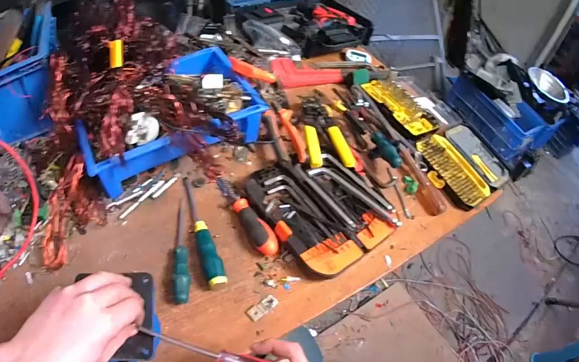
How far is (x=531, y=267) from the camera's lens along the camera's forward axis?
1.483 meters

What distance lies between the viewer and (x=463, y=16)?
2357 millimetres

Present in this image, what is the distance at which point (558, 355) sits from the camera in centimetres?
97.9

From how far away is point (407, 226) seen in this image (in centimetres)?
59.9

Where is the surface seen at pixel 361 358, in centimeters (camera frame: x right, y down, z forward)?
(25.0, 60.1, 106.7)

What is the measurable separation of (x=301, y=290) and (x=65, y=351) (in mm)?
342

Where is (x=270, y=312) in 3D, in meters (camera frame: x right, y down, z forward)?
(-0.026, 0.182, 0.462)

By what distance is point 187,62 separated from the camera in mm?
621

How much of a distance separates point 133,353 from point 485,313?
1433 millimetres

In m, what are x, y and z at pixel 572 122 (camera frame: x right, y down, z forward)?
(2.081, -0.521, 1.943)

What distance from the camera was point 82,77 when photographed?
505 millimetres

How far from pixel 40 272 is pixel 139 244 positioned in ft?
0.556

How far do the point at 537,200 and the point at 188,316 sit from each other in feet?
7.399

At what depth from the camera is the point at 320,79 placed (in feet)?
2.634

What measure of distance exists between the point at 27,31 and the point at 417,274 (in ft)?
5.157

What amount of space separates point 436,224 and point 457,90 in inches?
67.75

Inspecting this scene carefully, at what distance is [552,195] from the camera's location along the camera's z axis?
6.327ft

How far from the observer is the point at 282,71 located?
0.770 m
